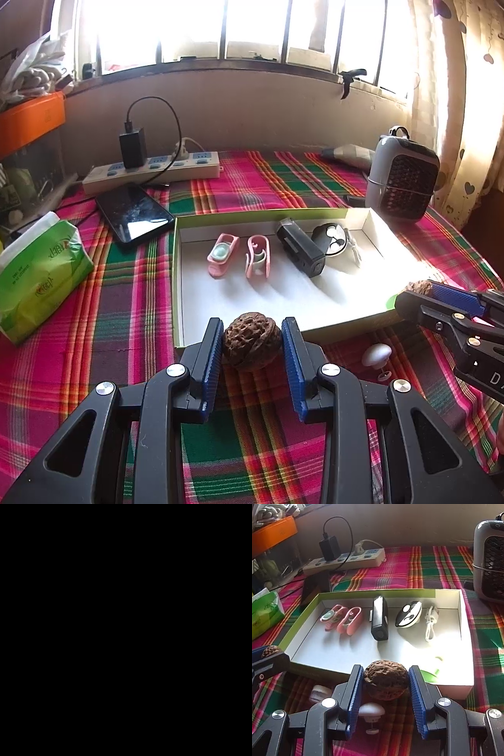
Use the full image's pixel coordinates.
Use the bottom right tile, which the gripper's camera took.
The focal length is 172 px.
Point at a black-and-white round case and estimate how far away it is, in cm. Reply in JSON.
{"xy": [409, 614], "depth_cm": 23.0}
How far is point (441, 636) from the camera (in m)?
0.216
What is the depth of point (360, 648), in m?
0.229
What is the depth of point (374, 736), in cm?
14.3
